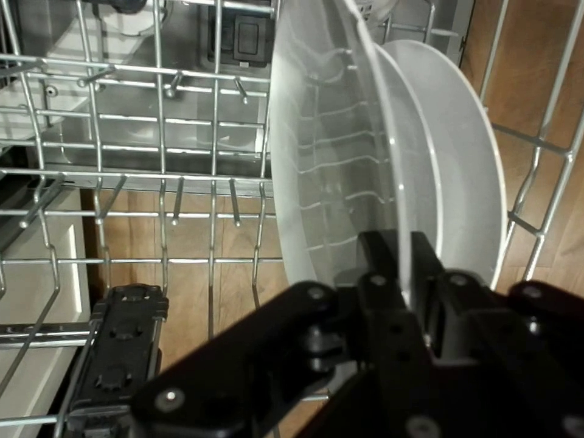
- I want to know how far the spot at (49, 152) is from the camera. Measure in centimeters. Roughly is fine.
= 37
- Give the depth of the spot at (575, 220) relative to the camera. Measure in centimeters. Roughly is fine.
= 116
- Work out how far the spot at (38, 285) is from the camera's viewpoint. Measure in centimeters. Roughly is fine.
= 68
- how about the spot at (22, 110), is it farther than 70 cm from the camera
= Nope.
